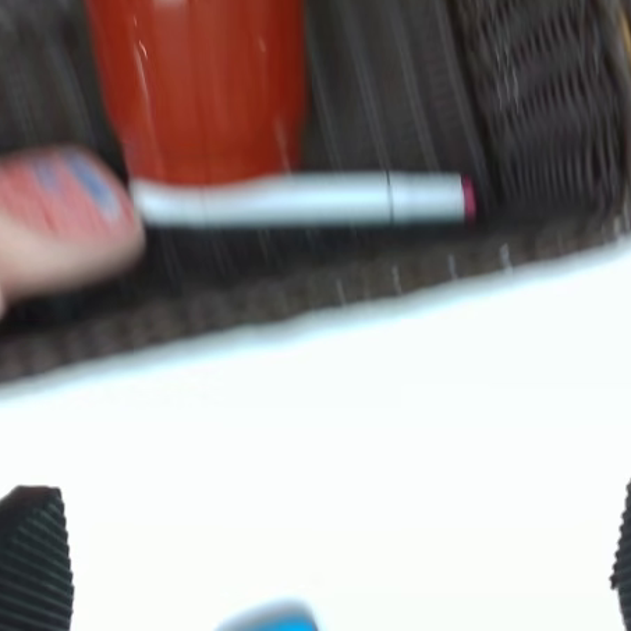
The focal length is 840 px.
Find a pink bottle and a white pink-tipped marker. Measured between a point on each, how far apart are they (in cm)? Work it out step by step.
Pink bottle: pixel (7, 234), depth ~ 29.6 cm
White pink-tipped marker: pixel (300, 199), depth ~ 35.7 cm
Difference in the image plane ~ 10.2 cm
Depth difference = 35.7 - 29.6 = 6.1 cm
Straight-line distance = sqrt(difference in the image plane**2 + depth difference**2) = sqrt(10.2**2 + 6.1**2) = 11.9 cm
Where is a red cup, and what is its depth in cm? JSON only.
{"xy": [194, 67], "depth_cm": 29.8}
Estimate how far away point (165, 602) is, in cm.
36.9
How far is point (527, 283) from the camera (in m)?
0.377
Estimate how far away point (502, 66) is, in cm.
35.3
